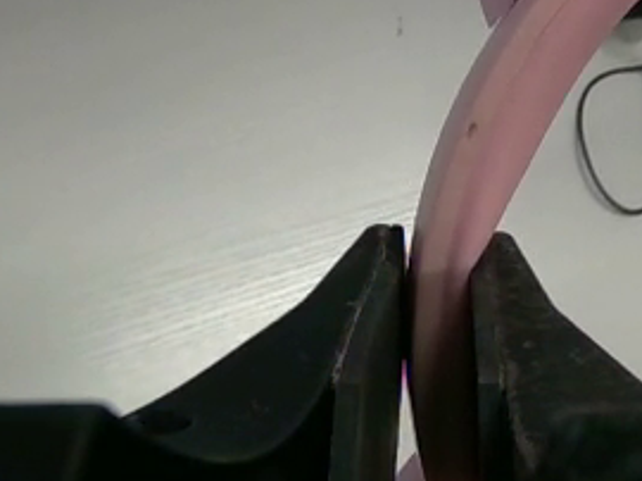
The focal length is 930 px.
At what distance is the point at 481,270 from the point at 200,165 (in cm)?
50.8

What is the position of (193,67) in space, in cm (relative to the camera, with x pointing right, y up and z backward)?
(-8.5, 11.7, -64.3)

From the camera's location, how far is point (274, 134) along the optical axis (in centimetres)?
63.7

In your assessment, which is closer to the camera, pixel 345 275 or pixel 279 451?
pixel 279 451

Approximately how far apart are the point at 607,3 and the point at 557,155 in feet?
1.904

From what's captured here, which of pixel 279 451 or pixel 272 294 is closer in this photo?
pixel 279 451

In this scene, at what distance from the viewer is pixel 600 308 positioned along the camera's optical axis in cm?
64.4

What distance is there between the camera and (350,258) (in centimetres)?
13.0

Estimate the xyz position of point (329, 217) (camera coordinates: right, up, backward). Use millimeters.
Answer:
(7, 15, -624)

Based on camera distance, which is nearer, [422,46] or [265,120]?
[265,120]

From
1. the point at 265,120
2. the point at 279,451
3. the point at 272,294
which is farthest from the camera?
the point at 265,120

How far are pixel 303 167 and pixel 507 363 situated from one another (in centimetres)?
54.7

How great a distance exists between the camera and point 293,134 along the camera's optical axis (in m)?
0.641

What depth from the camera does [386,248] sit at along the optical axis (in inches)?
5.27

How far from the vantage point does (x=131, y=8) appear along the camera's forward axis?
649 mm

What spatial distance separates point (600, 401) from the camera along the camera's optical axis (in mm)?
79

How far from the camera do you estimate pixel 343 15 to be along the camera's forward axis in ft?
2.247

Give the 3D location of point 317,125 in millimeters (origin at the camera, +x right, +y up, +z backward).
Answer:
(-2, 80, -647)

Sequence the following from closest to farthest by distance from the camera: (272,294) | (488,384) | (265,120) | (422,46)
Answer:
1. (488,384)
2. (272,294)
3. (265,120)
4. (422,46)

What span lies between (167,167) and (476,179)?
1.652 ft

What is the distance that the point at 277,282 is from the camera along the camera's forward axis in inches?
23.67

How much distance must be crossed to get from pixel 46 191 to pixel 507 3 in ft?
1.628
